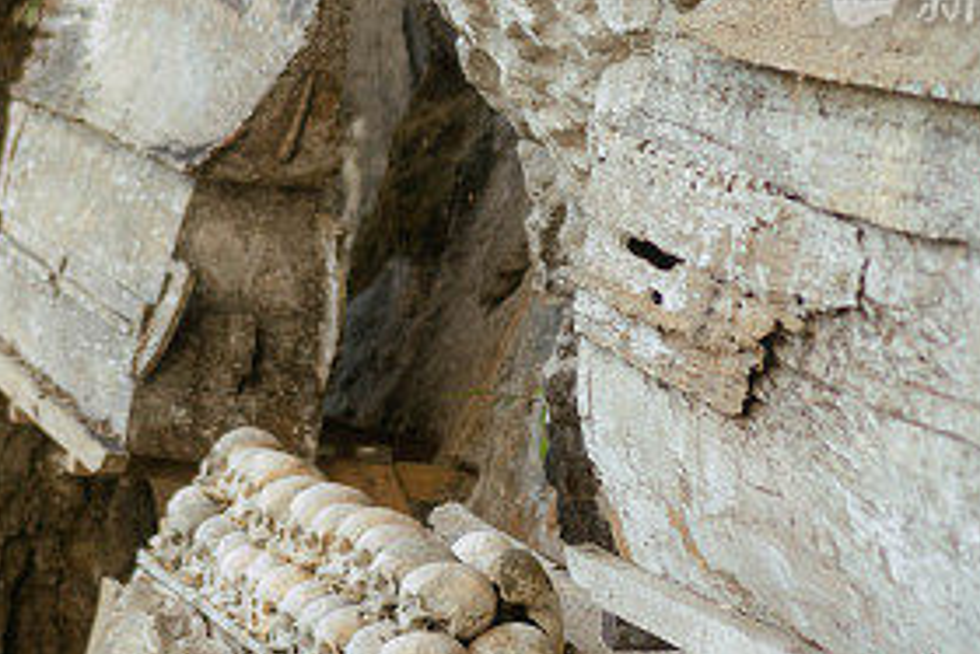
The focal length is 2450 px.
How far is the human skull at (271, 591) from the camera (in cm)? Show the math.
Endpoints: (275, 554), (275, 650)
Physical size ≈ 15.5 cm
Apparent size = 650 - 554 = 96 px
Depth = focal length · physical size / apparent size = 2450 · 15.5 / 96 = 395.6 cm
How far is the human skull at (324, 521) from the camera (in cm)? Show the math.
Endpoints: (343, 483), (296, 551)
Physical size ≈ 13.8 cm
Apparent size = √((343 - 296)² + (551 - 483)²) = 83 px
Depth = focal length · physical size / apparent size = 2450 · 13.8 / 83 = 407.3 cm
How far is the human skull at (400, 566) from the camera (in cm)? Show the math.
Endpoints: (365, 530), (439, 571)
Physical size ≈ 13.1 cm
Apparent size = √((439 - 365)² + (571 - 530)²) = 85 px
Depth = focal length · physical size / apparent size = 2450 · 13.1 / 85 = 377.6 cm
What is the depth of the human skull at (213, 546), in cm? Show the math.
Endpoints: (216, 514), (216, 589)
Physical size ≈ 13.1 cm
Apparent size = 589 - 514 = 75 px
Depth = focal length · physical size / apparent size = 2450 · 13.1 / 75 = 427.9 cm
